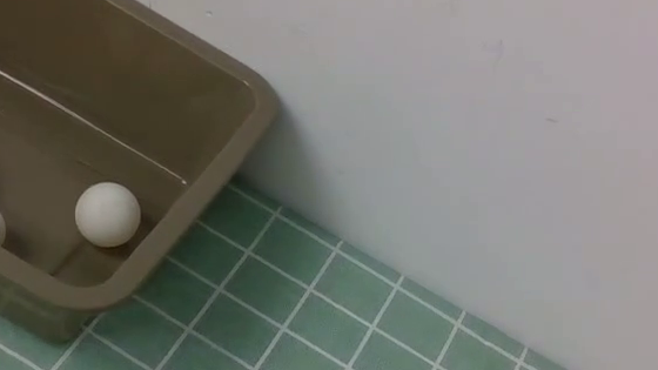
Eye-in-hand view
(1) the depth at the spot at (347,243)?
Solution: Around 73.6 cm.
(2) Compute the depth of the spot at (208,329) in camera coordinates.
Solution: Somewhere near 64.8 cm.
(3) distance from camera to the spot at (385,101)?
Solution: 65.4 cm from the camera.
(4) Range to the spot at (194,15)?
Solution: Somewhere near 67.6 cm.
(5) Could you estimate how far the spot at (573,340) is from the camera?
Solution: Roughly 70.5 cm from the viewpoint.
